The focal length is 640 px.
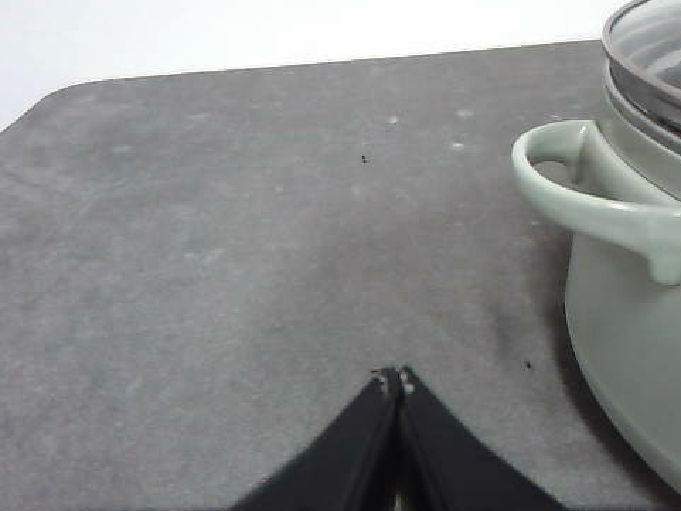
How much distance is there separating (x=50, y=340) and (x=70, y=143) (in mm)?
308

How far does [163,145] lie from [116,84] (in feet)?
0.74

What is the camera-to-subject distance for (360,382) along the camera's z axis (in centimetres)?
30.6

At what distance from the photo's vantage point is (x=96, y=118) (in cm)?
67.0

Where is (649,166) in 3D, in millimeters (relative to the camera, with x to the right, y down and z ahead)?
(91, -26, 184)

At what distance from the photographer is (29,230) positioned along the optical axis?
477mm

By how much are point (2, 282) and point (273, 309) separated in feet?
0.59

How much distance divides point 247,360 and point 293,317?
1.47 inches

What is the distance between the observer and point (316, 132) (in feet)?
1.90

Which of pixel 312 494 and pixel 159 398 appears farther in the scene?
pixel 159 398

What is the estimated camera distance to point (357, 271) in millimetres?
386

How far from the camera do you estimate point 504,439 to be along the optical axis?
0.877ft

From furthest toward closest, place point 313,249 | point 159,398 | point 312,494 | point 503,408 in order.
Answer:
1. point 313,249
2. point 159,398
3. point 503,408
4. point 312,494

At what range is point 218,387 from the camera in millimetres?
315

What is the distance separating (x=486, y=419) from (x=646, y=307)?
0.334ft

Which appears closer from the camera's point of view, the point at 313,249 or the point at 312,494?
the point at 312,494

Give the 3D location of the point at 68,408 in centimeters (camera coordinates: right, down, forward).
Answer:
(-12.7, 7.2, 31.6)

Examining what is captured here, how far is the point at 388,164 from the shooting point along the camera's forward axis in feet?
1.66

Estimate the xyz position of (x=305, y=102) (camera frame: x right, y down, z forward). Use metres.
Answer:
(-0.035, -0.153, 0.647)

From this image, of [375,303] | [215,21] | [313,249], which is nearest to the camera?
[375,303]

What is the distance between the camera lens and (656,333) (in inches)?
7.83

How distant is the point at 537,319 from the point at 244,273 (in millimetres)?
176

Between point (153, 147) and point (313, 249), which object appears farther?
point (153, 147)
